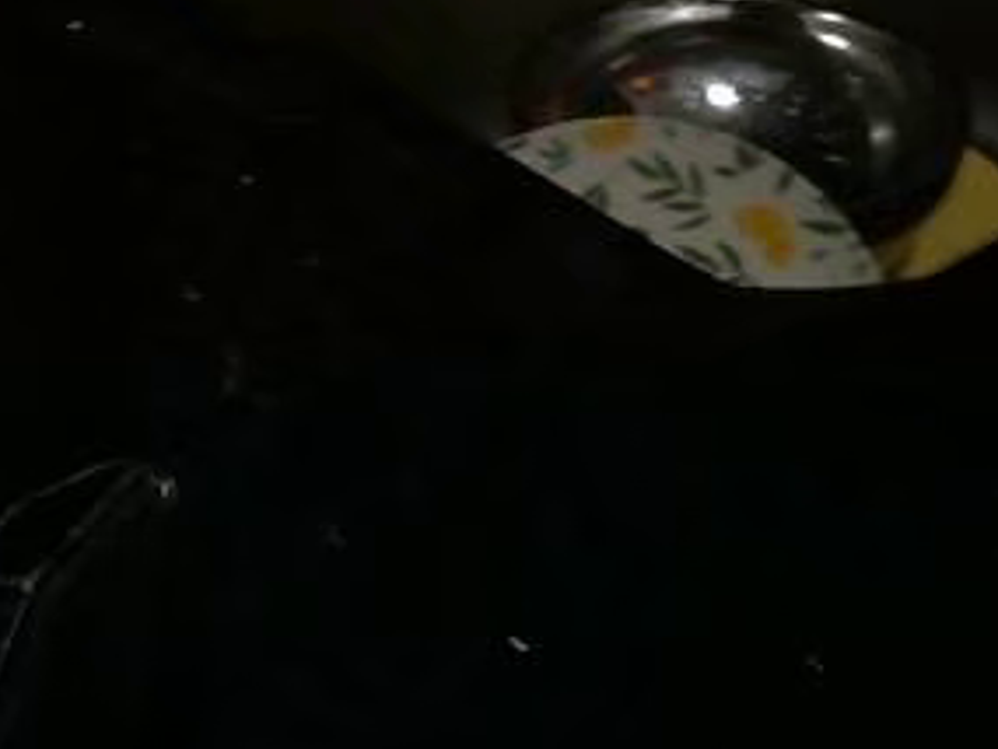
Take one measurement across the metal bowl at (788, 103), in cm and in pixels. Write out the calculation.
True size: about 15.5 cm
Edges: (569, 32), (958, 159)
Size in the image = sqrt((958 - 569)^2 + (159 - 32)^2) = 409 px
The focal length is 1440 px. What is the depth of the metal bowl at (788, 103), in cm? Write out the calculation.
Distance from the camera = focal length * true size / size in the image = 1440 * 15.5 / 409 = 54.6 cm
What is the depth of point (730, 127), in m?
0.548
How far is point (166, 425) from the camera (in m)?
0.155
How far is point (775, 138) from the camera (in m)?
0.545
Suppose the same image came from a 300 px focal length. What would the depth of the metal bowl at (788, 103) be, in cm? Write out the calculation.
Distance from the camera = focal length * true size / size in the image = 300 * 15.5 / 409 = 11.4 cm
